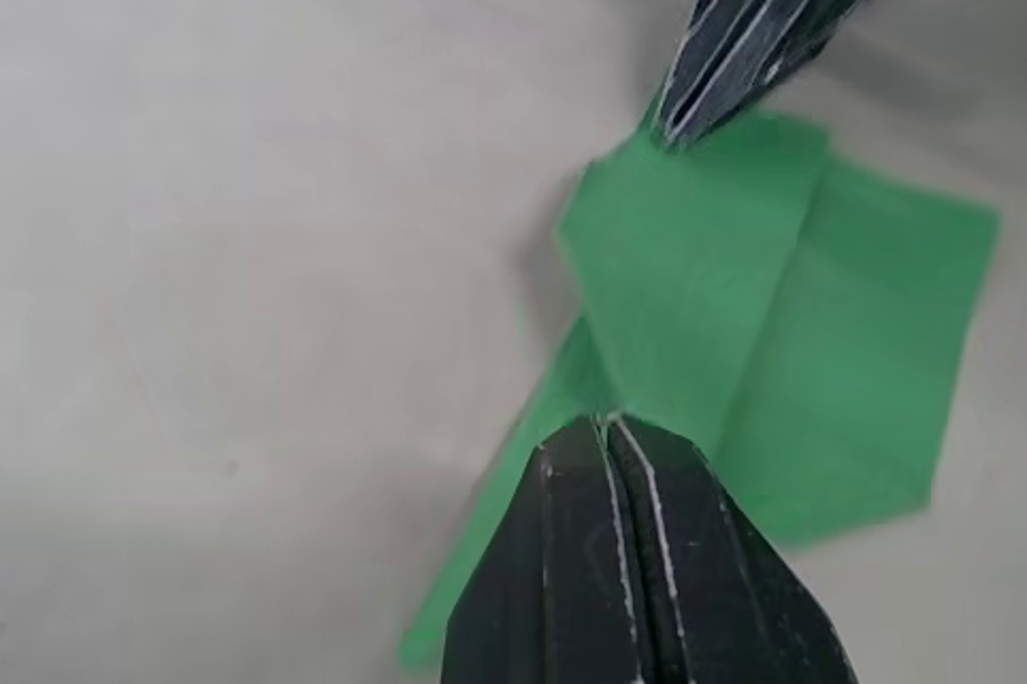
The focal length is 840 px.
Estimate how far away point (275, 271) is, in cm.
14.7
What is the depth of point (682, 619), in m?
0.062
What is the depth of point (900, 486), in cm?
15.4
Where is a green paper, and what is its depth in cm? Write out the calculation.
Location: (778, 295)
Opposite edges: (548, 373), (908, 511)
Apparent span = sqrt((908 - 548)^2 + (511 - 373)^2) = 386 px
True span: about 7.0 cm
Distance from the camera = focal length * true span / apparent span = 840 * 7.0 / 386 = 15.2 cm
